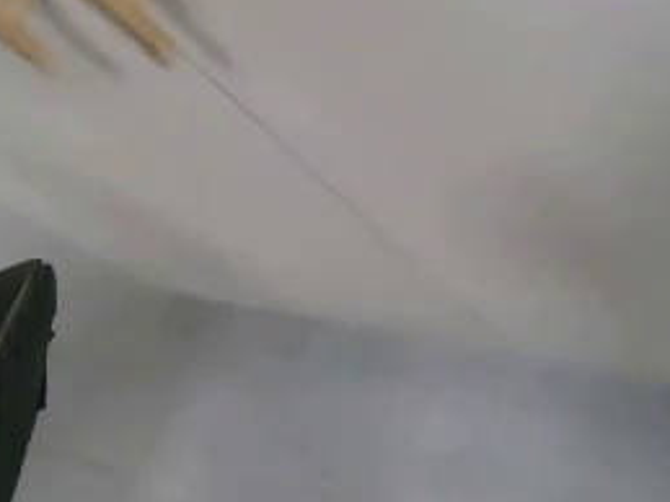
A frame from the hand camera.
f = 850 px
camera depth of point (477, 454) (inches) = 32.3
camera-to-point (415, 467) distance (inches) = 33.5
closest to lens, point (655, 500) or point (259, 420) = point (655, 500)
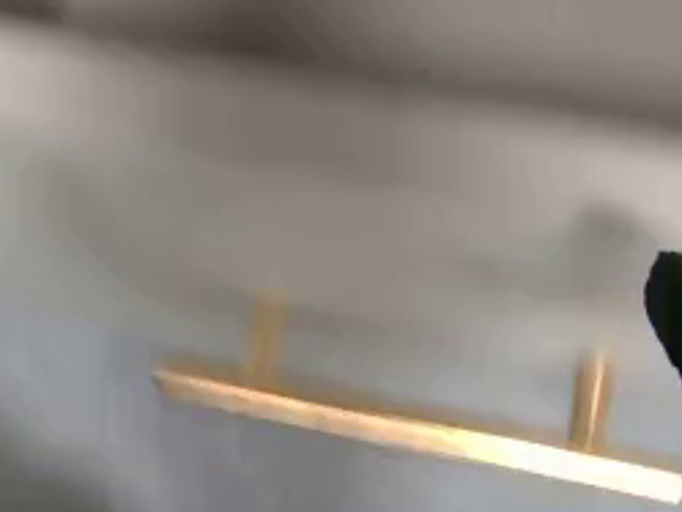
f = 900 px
camera depth of point (99, 475) (inches) = 26.3
camera-to-point (127, 444) distance (inches) = 26.5
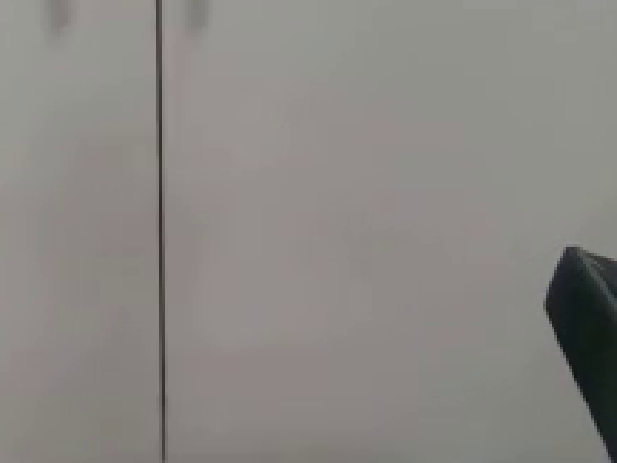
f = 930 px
camera depth of point (496, 436) (inches) = 31.6
camera-to-point (459, 69) distance (inches) = 24.0
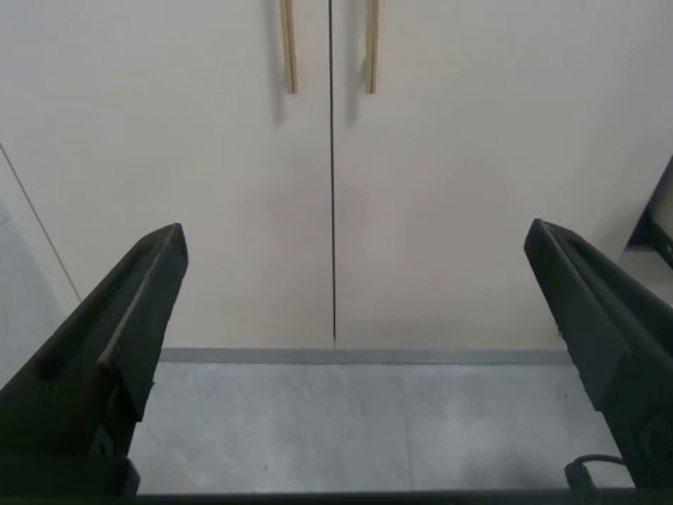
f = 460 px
camera depth of point (442, 429) (inches) = 30.6
camera-to-point (565, 448) distance (inches) = 29.6
